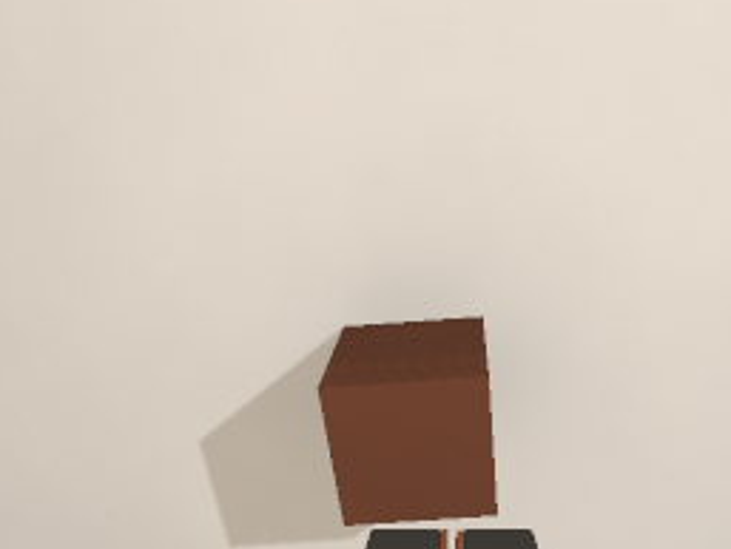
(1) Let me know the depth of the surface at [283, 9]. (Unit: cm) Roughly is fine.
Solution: Roughly 12 centimeters.
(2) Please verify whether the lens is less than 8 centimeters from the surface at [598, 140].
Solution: no
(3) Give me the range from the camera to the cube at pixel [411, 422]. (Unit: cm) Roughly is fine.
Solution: Roughly 11 centimeters.
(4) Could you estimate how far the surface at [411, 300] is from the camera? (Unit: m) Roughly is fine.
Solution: I'd estimate 0.13 meters.
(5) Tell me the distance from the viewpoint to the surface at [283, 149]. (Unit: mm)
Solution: Somewhere near 125 millimeters.
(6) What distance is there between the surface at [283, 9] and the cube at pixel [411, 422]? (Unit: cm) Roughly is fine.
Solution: Around 7 centimeters, point to point.
